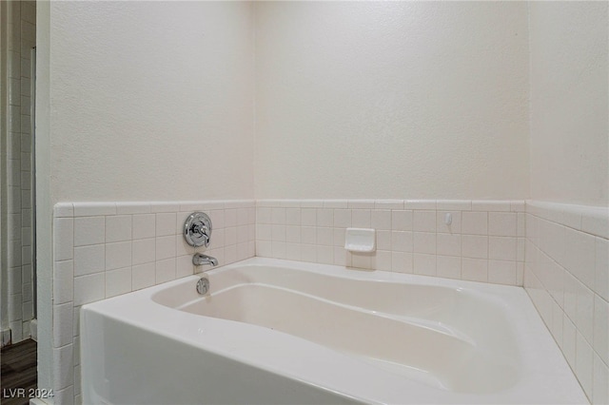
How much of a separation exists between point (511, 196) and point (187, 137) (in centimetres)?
145

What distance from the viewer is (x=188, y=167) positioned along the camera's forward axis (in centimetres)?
130

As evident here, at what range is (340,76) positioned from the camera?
4.83 feet

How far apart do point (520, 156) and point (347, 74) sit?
0.88 meters

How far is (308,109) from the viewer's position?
1557 mm

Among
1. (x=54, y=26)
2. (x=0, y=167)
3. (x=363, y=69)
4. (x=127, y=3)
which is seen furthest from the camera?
(x=0, y=167)

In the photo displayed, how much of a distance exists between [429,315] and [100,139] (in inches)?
56.6

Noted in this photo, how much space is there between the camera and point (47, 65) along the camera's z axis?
0.87m

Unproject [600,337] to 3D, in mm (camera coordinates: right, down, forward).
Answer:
(483, 219, 450)

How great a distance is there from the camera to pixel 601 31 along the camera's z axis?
0.51 metres

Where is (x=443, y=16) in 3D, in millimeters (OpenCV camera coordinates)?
(632, -843, 1253)

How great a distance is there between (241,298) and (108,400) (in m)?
0.65

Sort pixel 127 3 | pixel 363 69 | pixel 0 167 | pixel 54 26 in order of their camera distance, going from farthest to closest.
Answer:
1. pixel 0 167
2. pixel 363 69
3. pixel 127 3
4. pixel 54 26

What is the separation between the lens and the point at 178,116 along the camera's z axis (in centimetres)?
126

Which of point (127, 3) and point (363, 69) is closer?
point (127, 3)

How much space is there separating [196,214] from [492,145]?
1.34 metres

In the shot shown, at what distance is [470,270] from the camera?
1.20 metres

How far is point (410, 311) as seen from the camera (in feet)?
3.87

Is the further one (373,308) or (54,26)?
(373,308)

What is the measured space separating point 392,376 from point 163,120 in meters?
1.23

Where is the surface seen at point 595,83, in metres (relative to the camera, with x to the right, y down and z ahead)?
(0.57, -0.23, 0.54)

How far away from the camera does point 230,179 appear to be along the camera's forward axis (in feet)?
5.07

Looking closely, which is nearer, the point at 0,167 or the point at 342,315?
the point at 342,315
